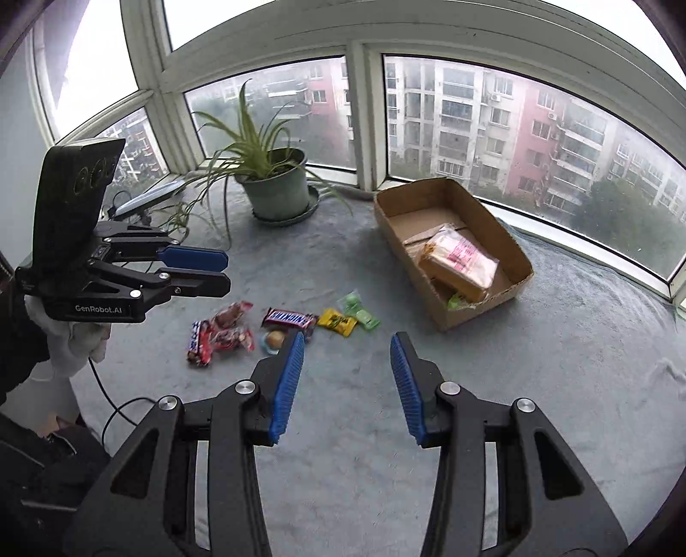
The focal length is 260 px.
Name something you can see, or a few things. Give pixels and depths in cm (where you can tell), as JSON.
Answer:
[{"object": "yellow packet", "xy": [337, 321], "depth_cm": 36.2}, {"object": "green packet", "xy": [454, 300]}, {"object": "bagged bread loaf", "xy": [461, 267], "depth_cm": 33.5}, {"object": "grey cloth", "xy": [578, 342]}, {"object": "round candy", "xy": [274, 339]}, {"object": "potted spider plant", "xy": [279, 184], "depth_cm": 45.5}]

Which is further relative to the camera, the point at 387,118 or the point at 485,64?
the point at 387,118

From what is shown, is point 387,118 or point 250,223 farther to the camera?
point 250,223

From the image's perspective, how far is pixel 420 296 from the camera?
38.1cm

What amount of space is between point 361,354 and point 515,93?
0.489 meters

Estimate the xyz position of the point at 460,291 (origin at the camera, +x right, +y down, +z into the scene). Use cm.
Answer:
(16.0, 2.5, 34.0)

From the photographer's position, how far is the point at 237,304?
0.371 m

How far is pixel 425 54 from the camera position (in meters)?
0.317

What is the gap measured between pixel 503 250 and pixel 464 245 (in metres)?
0.081

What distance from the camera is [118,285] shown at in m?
0.108

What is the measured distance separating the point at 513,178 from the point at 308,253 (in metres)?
0.423

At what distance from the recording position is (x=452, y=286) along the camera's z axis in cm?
34.8

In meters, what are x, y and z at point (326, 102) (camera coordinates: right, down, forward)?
(-0.038, -0.373, 0.495)

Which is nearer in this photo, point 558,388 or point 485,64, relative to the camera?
point 558,388

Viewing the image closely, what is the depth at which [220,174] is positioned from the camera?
44.5 cm

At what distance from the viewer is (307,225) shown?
52.2cm

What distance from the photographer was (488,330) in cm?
32.9

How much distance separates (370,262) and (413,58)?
0.382 meters
